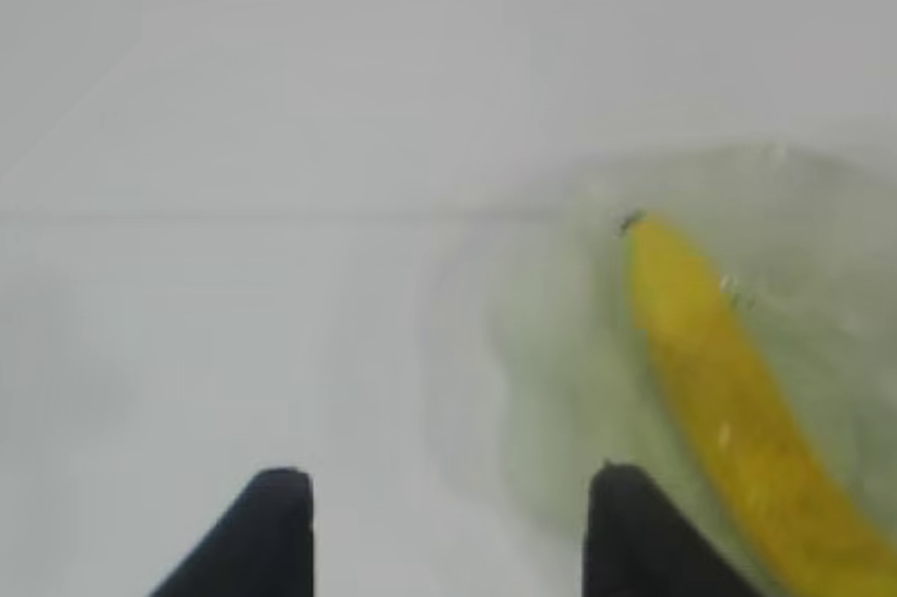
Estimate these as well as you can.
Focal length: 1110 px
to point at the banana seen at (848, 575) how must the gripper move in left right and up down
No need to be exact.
0.13 m to the right, 0.16 m down
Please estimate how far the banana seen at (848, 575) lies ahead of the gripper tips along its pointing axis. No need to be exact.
About 0.21 m
